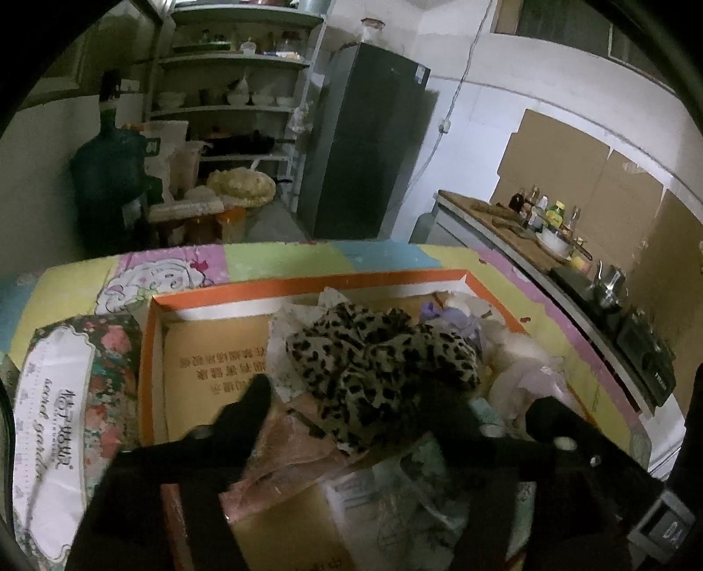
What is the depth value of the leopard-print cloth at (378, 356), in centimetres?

11.7

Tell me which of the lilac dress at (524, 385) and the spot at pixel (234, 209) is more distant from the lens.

spot at pixel (234, 209)

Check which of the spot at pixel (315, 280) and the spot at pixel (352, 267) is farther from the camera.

spot at pixel (352, 267)

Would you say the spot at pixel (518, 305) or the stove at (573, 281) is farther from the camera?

stove at (573, 281)

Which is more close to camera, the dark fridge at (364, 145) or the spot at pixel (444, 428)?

spot at pixel (444, 428)

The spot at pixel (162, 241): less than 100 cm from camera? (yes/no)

Yes

